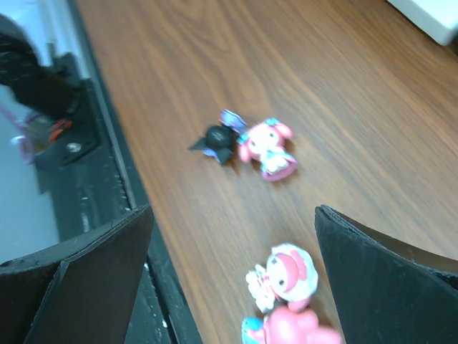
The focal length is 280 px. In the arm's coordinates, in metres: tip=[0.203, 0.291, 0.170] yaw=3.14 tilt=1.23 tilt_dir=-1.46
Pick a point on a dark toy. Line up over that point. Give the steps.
Dark toy: pixel (215, 140)
Spot straight below the gripper: (280, 241)
Error right in the picture ≈ -0.059 m
Error up in the picture ≈ 0.106 m
Picture right, in the arm's axes = (cos(yaw), sin(yaw)) = (cos(3.14), sin(3.14)) = (-1.000, 0.002)
Picture up, in the arm's axes = (-sin(yaw), cos(yaw)) = (-0.002, -1.000)
Move = error right × picture right + error up × picture up = -0.059 × (-1.000, 0.002) + 0.106 × (-0.002, -1.000) = (0.059, -0.106) m
New position = tip + move = (0.203, 0.291) + (0.059, -0.106) = (0.262, 0.185) m
Distance to move = √(0.059² + (-0.106)²) = 0.121 m
Lined up to begin with (within 0.02 m)? 0.121 ≥ 0.02, so no
